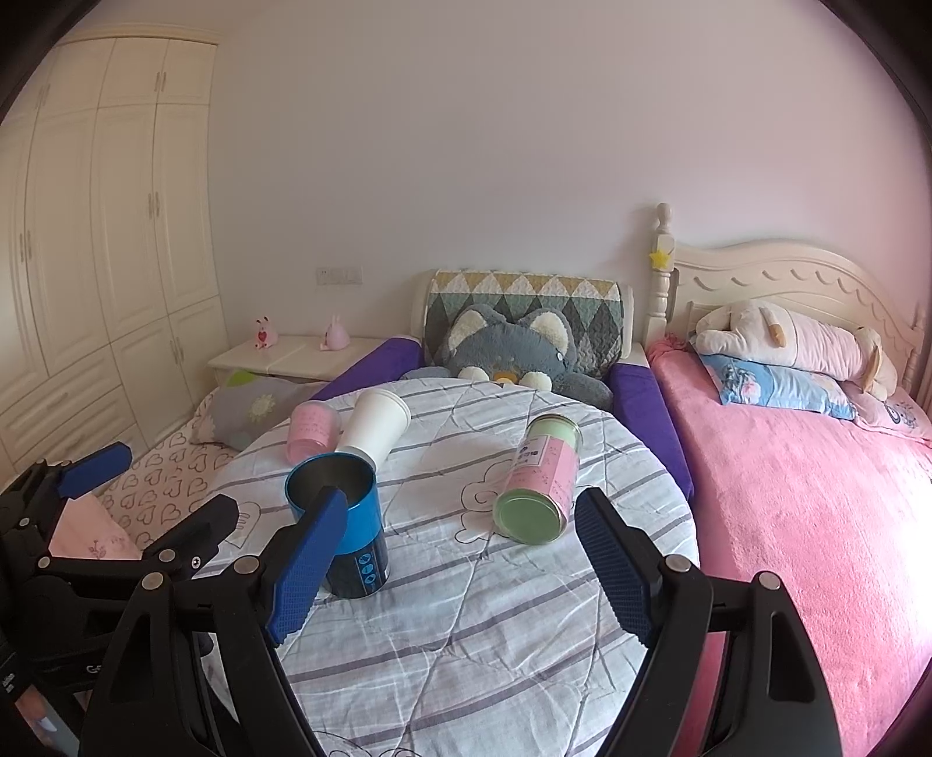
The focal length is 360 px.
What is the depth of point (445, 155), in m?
1.108
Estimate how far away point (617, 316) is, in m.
1.043
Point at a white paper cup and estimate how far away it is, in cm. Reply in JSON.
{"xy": [376, 428], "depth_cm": 39.4}
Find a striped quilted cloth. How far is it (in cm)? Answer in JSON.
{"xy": [466, 641], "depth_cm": 21.8}
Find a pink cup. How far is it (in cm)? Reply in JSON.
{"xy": [312, 430], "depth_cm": 38.7}
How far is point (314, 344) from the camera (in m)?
1.537
